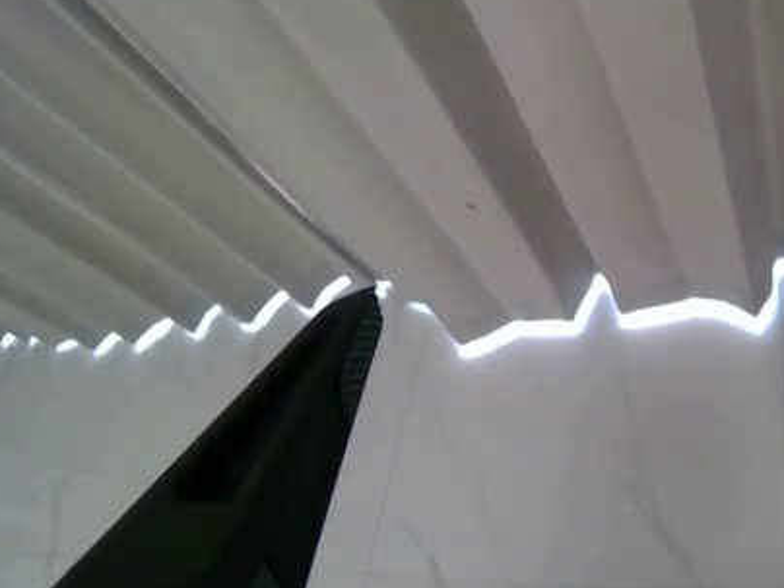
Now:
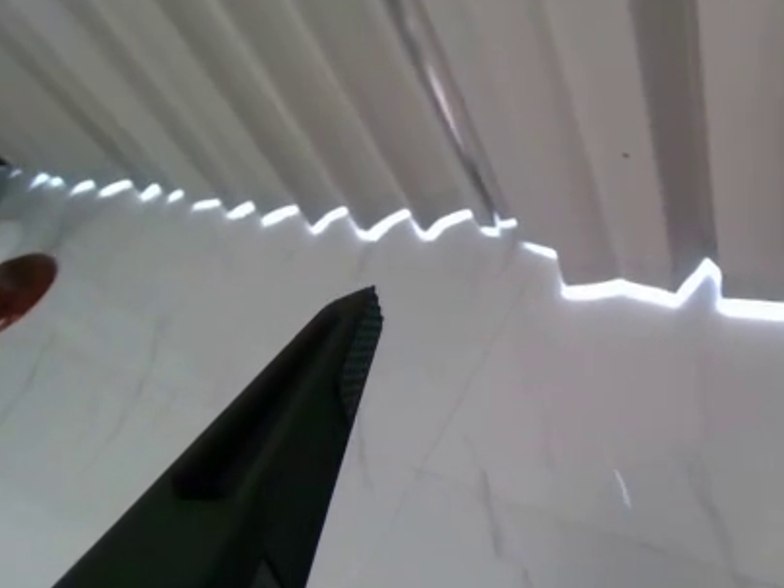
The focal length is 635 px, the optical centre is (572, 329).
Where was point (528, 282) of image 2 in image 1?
[425, 344]
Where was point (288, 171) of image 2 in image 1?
[146, 288]
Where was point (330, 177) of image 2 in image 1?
[190, 281]
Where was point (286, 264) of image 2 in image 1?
[172, 386]
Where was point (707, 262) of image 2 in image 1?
[598, 280]
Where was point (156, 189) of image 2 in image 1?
[11, 337]
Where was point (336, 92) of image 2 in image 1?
[159, 201]
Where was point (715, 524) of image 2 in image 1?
[671, 549]
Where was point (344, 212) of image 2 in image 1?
[218, 310]
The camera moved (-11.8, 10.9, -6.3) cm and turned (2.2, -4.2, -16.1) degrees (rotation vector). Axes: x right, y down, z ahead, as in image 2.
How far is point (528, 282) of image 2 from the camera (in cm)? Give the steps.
In image 1: (425, 344)
Lens distortion: small
Without the rotation = (425, 344) rotated by (-2.2, 4.2, 16.1) degrees = (471, 333)
Parallax in x = 471 - 528 = -57 px
Pixels from centre = 471 - 572 = -101 px
Depth = (focal length · move right - pixels from centre · move ahead) / parallax = (635 · (-11.8) - (-101) · (-6.3)) / (-57) = (-7493 - 636.3) / (-57) = -8129.3 / (-57) = 142.6 cm
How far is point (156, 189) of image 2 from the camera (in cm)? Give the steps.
In image 1: (11, 337)
Lens distortion: too large to triangulate
Depth ≈ 197.7 cm
